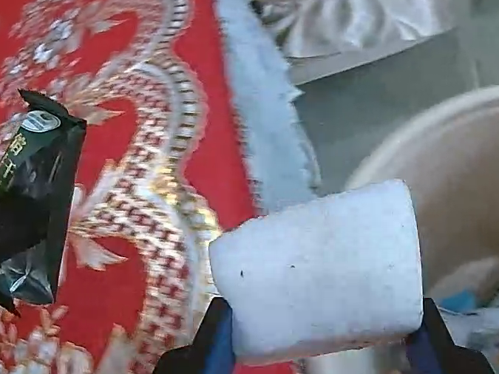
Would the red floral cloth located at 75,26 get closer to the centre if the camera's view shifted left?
yes
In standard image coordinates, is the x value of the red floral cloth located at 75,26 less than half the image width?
yes
